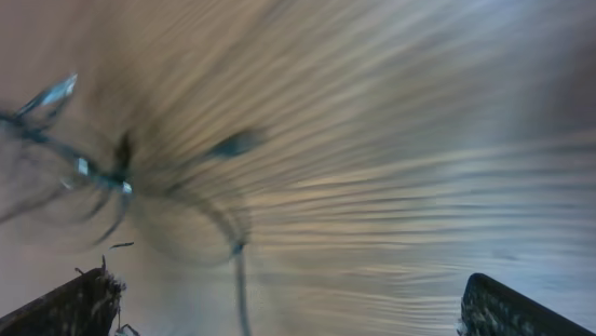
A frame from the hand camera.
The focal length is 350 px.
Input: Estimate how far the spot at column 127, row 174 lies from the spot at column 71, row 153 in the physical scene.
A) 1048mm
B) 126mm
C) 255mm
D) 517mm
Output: B
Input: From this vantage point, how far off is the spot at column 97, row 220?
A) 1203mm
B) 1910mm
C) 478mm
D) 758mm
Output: C
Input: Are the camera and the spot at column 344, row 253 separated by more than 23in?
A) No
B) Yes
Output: A
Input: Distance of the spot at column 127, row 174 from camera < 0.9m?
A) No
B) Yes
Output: B
